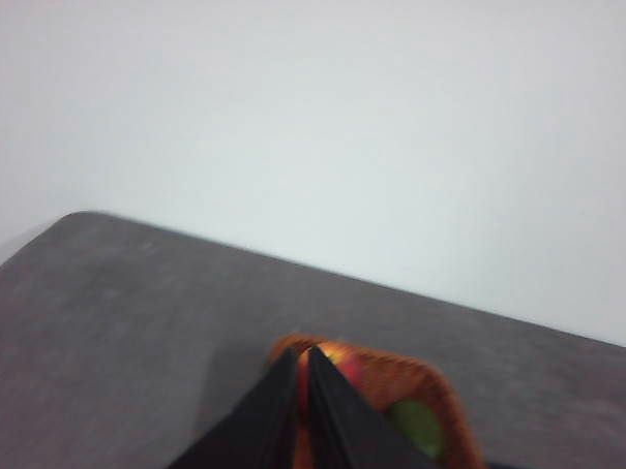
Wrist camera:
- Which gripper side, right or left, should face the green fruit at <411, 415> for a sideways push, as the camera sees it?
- right
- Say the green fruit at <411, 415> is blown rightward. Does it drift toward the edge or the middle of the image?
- the edge
